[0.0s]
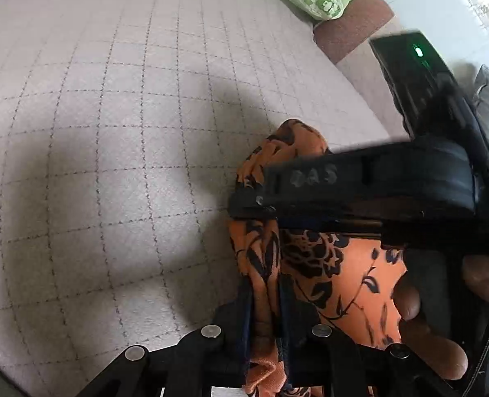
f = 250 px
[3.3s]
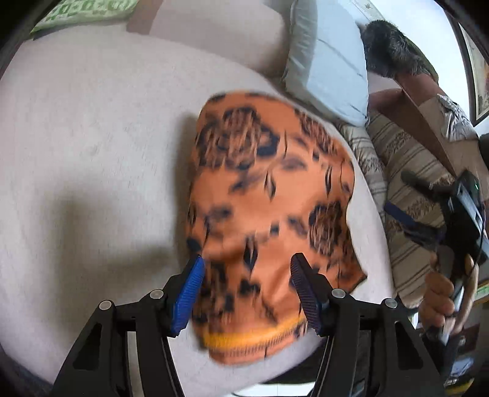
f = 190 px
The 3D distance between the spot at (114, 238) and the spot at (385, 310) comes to 19 centimetres.
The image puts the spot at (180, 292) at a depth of 8 centimetres.
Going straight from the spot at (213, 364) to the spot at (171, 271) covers 10 centimetres.
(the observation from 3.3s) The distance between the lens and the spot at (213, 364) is 12 centimetres.
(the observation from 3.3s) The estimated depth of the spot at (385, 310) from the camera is 5 centimetres.
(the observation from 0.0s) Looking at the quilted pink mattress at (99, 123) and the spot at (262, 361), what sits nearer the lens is the spot at (262, 361).
